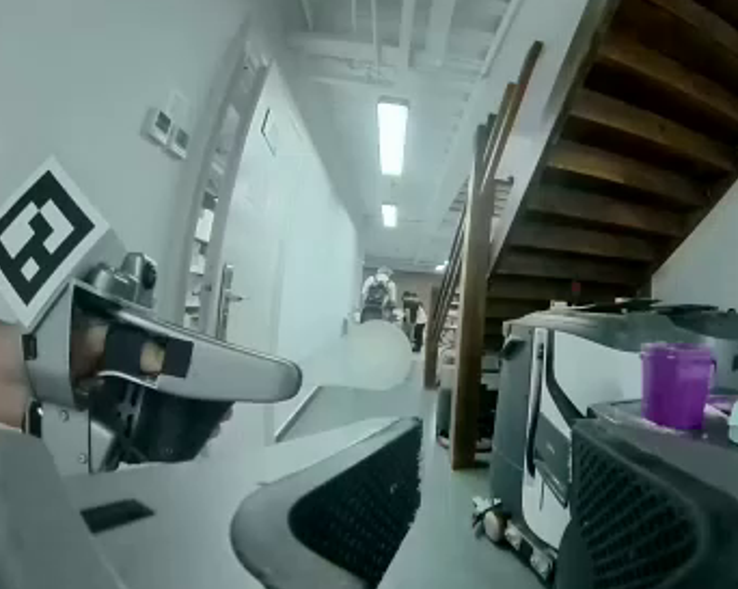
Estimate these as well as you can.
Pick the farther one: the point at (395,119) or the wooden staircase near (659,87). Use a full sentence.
Of the point at (395,119) and the wooden staircase near (659,87), the one with the larger depth is the point at (395,119).

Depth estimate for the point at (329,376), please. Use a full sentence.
The point at (329,376) has a depth from the camera of 0.23 m.

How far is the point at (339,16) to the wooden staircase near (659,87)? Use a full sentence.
The actual distance between the point at (339,16) and the wooden staircase near (659,87) is close to 1.64 m.

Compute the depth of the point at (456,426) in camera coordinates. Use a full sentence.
The z-distance from the camera to the point at (456,426) is 2.02 m.

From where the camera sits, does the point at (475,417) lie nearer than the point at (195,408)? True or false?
false

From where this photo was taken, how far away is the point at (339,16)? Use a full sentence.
The estimated depth of the point at (339,16) from the camera is 1.45 m.

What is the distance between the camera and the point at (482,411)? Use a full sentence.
Looking through the camera, the point at (482,411) is about 2.13 m away.

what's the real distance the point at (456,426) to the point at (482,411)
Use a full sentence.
As the crow flies, the point at (456,426) to the point at (482,411) is 0.25 m.

